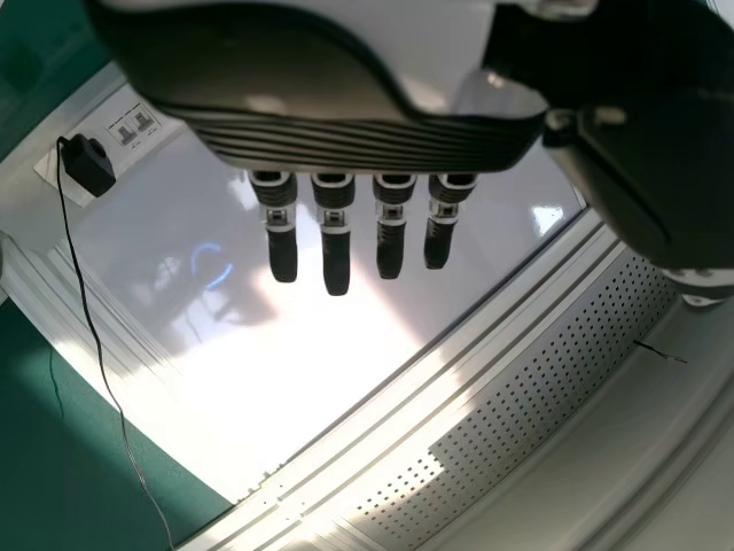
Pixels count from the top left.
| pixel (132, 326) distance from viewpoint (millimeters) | 465 |
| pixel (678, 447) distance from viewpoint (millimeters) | 607 |
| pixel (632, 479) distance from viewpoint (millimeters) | 607 |
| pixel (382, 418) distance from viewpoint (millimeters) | 588 |
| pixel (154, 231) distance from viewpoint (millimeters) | 447 |
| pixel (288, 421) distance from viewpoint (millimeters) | 559 |
